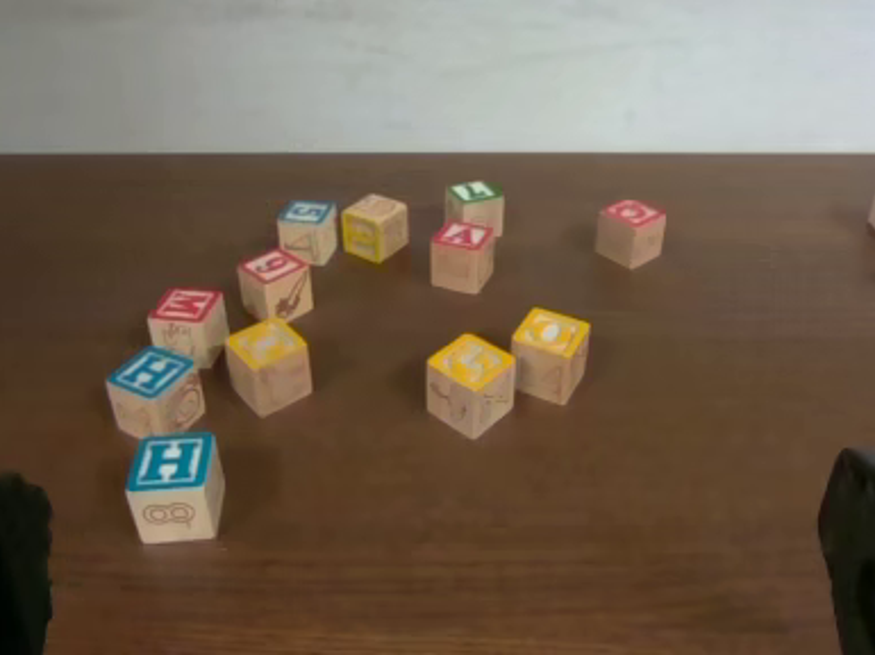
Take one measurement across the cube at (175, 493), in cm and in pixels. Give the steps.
True size ≈ 4.1 cm
Edges: (175, 433), (175, 540)
Size in the image = 540 - 433 = 107 px
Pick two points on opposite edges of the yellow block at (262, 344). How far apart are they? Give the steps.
True size ≈ 2.7 cm
Edges: (240, 355), (291, 330)
Size in the image = √((291 - 240)² + (355 - 330)²) = 57 px
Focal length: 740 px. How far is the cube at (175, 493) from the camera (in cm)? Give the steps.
Distance = focal length · true size / size in the image = 740 · 4.1 / 107 = 28.4 cm
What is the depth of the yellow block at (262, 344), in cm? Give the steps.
Distance = focal length · true size / size in the image = 740 · 2.7 / 57 = 35.1 cm
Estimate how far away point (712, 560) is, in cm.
27.9
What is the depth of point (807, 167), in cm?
59.0
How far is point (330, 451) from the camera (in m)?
0.331
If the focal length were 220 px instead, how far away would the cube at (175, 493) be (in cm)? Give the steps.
Distance = focal length · true size / size in the image = 220 · 4.1 / 107 = 8.4 cm
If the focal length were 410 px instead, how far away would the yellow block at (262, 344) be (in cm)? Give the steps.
Distance = focal length · true size / size in the image = 410 · 2.7 / 57 = 19.4 cm
